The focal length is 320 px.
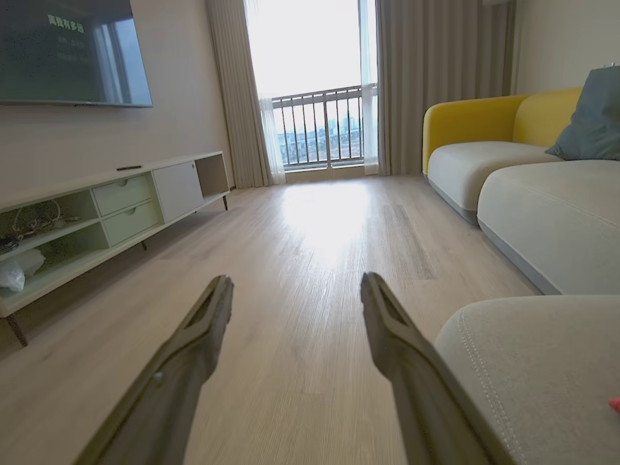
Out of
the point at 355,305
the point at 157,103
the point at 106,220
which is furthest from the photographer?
the point at 157,103

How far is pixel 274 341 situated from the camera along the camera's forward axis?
3.205 ft

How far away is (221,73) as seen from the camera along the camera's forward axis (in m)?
3.337

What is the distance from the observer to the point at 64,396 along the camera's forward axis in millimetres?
834

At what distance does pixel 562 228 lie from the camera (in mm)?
897

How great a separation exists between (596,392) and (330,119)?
3535mm

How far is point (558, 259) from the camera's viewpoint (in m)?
0.912

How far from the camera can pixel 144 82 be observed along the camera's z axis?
2067 millimetres

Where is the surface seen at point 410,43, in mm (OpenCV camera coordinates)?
(961, -1808, 3099)

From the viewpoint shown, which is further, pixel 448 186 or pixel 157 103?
pixel 157 103

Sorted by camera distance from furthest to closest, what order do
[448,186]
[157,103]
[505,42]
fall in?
[505,42], [157,103], [448,186]

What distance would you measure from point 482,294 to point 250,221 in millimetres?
1567

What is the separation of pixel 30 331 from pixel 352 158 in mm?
3180

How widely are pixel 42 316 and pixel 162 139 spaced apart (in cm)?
152.5

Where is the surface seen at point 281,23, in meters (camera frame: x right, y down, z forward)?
(-0.296, -2.158, 3.281)

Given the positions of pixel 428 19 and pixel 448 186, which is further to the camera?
pixel 428 19

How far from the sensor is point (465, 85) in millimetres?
3158

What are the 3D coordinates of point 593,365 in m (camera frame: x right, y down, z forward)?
(0.287, 0.134, 0.329)

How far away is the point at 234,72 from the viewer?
3.317 m

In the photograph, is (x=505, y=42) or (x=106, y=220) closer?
(x=106, y=220)

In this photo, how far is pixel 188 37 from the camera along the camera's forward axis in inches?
111.93

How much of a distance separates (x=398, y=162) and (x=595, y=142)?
2162mm

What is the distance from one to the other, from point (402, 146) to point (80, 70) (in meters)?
2.813
